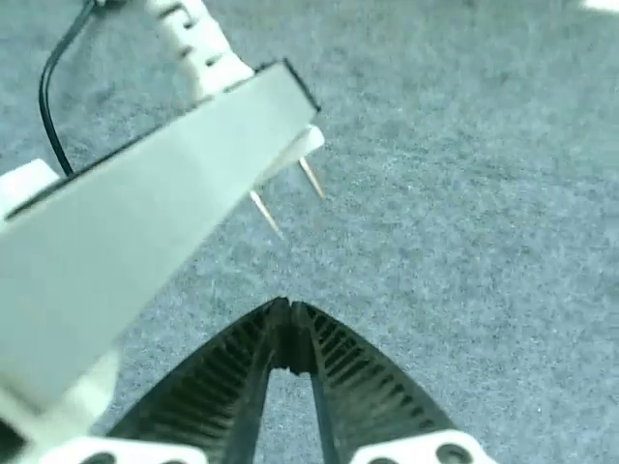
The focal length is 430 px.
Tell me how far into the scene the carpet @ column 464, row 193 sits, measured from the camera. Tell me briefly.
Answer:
Somewhere near 9.9 in.
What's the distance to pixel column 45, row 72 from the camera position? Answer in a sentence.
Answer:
The camera is 9.8 in from pixel column 45, row 72.
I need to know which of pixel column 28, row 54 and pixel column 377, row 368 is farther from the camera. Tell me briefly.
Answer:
Pixel column 28, row 54.
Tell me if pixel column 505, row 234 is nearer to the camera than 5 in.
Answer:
no
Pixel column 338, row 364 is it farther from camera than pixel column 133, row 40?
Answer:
no
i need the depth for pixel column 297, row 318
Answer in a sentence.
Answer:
I'd estimate 4.7 in.
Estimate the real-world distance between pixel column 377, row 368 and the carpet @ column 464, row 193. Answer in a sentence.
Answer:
The distance is about 7.0 in.
